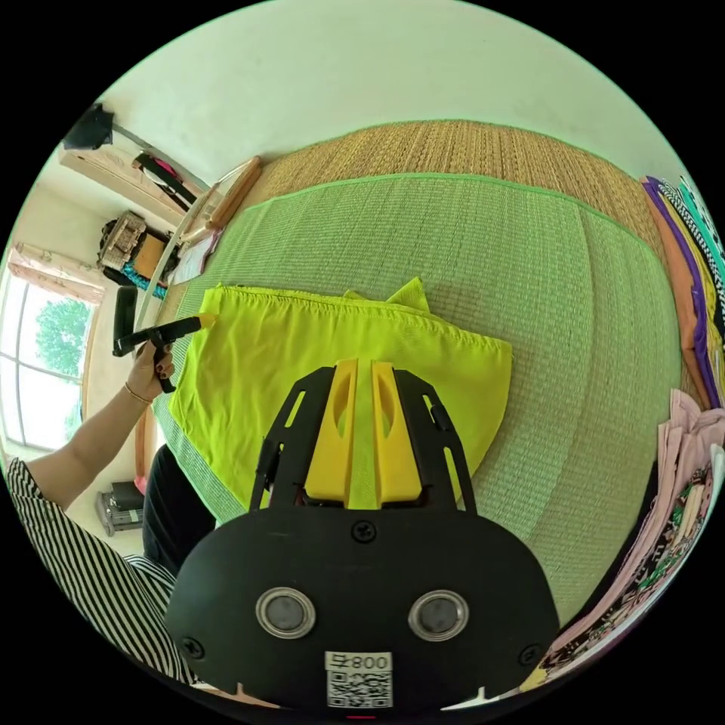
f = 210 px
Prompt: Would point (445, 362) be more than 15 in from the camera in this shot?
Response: Nope.

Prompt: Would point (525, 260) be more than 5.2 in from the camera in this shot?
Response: Yep.

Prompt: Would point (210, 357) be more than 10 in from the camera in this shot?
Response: Yep.

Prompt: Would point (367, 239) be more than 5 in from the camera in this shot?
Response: Yep.

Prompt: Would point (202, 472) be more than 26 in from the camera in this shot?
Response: Nope.

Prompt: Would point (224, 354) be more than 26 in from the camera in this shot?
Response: Nope.

